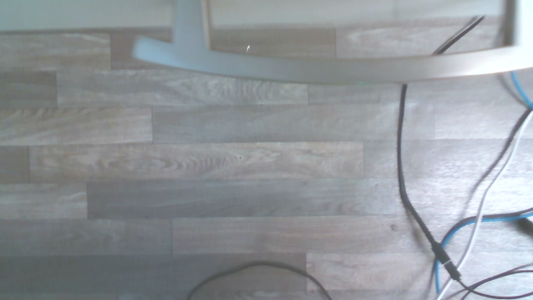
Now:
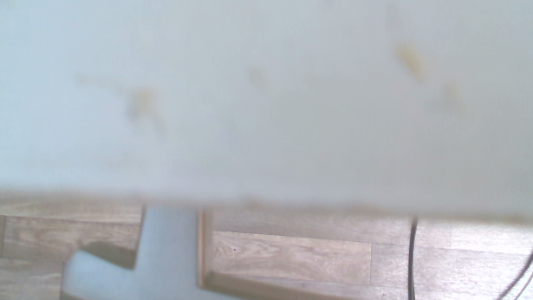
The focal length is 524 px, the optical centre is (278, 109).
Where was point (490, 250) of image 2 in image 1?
[470, 137]
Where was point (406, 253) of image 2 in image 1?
[395, 147]
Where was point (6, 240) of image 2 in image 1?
[31, 167]
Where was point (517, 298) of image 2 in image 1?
[497, 177]
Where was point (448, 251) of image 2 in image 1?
[432, 141]
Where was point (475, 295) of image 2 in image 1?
[459, 178]
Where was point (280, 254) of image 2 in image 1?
[281, 158]
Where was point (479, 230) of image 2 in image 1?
[460, 120]
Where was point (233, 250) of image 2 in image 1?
[239, 158]
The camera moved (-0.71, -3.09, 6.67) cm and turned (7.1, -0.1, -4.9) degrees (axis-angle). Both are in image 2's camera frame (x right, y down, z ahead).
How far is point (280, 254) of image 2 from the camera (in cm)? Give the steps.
In image 1: (281, 158)
Lens distortion: small
With the camera's turn undone = (281, 158) rotated by (-7.1, 0.1, 4.9) degrees = (275, 225)
Disparity in y = 225 - 254 = -29 px
Pixels from centre = 225 - 109 = 116 px
Depth = (focal length × move down - pixels from centre × move ahead) / disparity = (524 × (-3.09) - 116 × 6.67) / (-29) = (-1619.16 - 773.72) / (-29) = -2392.88 / (-29) = 82.5 cm
